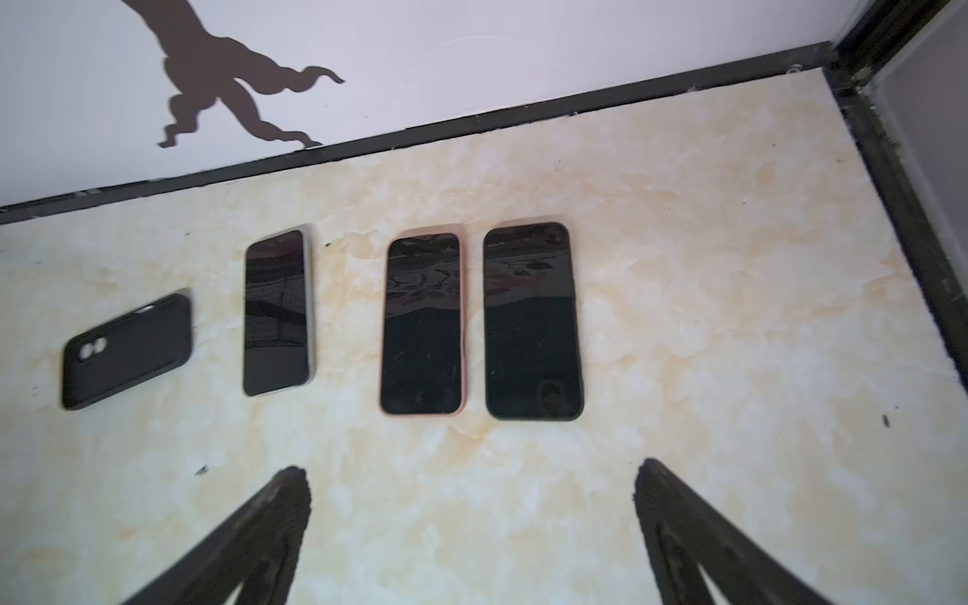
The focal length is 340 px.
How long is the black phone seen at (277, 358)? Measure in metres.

0.15 metres end to end.

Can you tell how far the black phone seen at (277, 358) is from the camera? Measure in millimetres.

About 313 millimetres.

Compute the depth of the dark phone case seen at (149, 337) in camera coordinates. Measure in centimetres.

Close to 36 centimetres.

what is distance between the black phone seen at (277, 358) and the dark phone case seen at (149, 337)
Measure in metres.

Looks like 0.17 metres.

